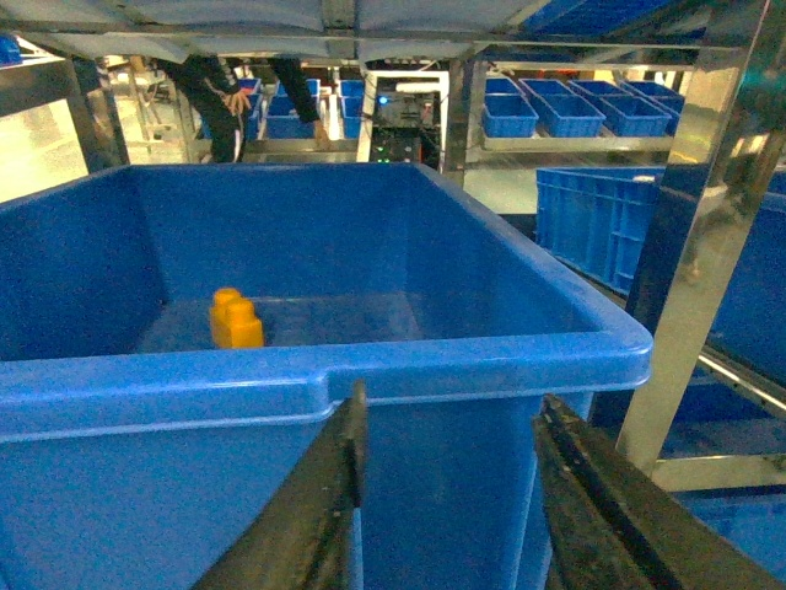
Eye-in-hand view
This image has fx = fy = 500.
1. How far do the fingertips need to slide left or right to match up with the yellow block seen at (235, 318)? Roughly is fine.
Left 17 cm
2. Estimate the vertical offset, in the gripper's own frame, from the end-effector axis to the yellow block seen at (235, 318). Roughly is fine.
Down 18 cm
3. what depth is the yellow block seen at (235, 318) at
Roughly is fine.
48 cm
